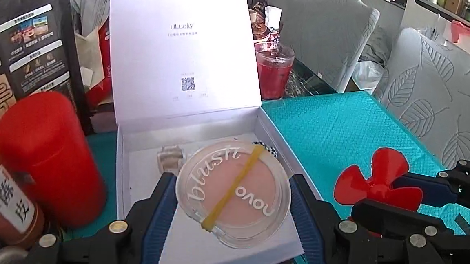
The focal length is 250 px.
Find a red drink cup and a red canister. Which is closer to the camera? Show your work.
Red drink cup: pixel (273, 60), depth ≈ 44.6 cm
Red canister: pixel (39, 139), depth ≈ 18.0 cm
Compare the depths: 18.0 < 44.6
Closer: red canister
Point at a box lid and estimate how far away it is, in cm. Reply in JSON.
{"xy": [180, 29], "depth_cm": 35.5}
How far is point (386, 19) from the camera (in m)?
1.75
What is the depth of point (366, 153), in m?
0.40
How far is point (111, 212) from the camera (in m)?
0.28
